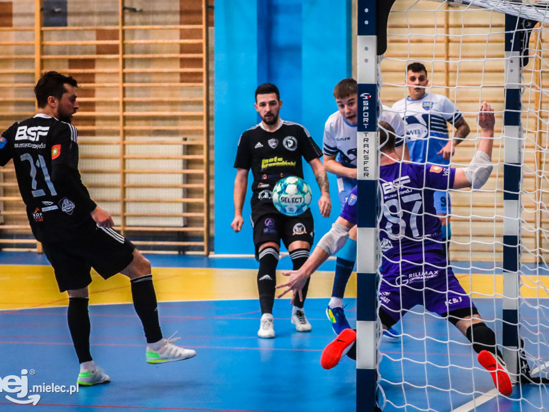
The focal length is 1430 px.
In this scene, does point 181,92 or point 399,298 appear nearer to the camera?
point 399,298

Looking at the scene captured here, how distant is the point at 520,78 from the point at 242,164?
12.6ft

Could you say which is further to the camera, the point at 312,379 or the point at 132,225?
the point at 132,225

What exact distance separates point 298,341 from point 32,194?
2706 mm

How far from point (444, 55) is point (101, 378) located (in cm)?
1201

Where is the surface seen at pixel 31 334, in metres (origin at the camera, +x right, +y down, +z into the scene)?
(-1.70, 0.90, 10.01)

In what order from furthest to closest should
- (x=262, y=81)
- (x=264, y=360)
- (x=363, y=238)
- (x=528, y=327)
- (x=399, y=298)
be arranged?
1. (x=262, y=81)
2. (x=528, y=327)
3. (x=264, y=360)
4. (x=399, y=298)
5. (x=363, y=238)

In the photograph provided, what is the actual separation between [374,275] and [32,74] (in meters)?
15.8

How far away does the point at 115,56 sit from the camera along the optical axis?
19.9 metres

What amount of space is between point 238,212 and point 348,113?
56.1 inches

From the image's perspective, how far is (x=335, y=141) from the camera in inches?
411

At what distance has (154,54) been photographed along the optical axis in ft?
65.9

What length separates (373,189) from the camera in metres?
5.67

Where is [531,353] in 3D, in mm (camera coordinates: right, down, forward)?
(1610, 920, 8941)

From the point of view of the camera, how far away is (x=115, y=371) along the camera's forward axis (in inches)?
318

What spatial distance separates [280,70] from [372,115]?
13.0m

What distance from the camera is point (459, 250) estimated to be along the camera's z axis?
18.4 meters

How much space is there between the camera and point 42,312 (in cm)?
1168

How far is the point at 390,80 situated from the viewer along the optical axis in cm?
1890

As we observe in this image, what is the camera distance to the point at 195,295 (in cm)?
1322

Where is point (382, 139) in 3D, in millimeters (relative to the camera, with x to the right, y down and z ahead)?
(500, -308, 6653)

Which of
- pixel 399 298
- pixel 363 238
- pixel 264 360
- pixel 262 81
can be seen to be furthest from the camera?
pixel 262 81

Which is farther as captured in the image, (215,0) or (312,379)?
(215,0)
